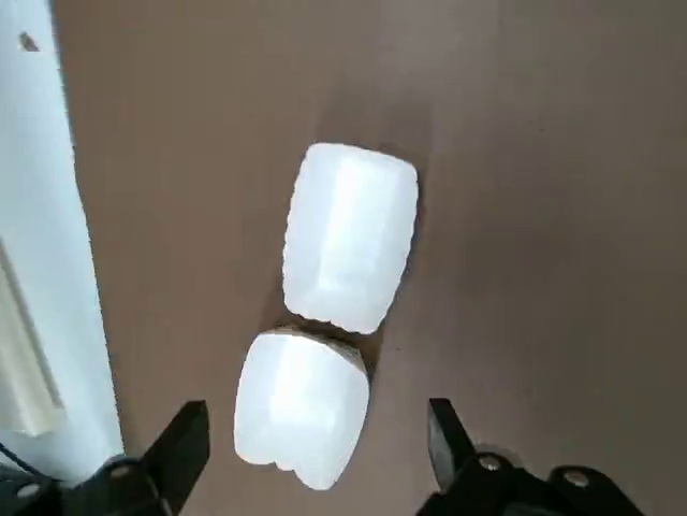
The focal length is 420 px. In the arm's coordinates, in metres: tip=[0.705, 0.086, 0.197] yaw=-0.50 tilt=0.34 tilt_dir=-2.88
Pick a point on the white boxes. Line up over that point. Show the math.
White boxes: pixel (350, 237)
Spot straight below the gripper: (385, 268)
Offset right in the image: about -0.024 m
Offset up in the image: about 0.022 m
Image right, in the arm's axes = (cos(yaw), sin(yaw)) = (cos(-0.50), sin(-0.50)) = (0.878, -0.479)
Image up, in the arm's axes = (-sin(yaw), cos(yaw)) = (0.479, 0.878)
Move = offset right * image right + offset up * image up = -0.024 * (0.878, -0.479) + 0.022 * (0.479, 0.878) = (-0.011, 0.031) m
New position = tip + move = (0.705, 0.086) + (-0.011, 0.031) = (0.694, 0.117) m
Distance to move = sqrt((-0.011)^2 + 0.031^2) = 0.033 m
Lined up to begin with (within 0.02 m)? 0.033 >= 0.02, so no
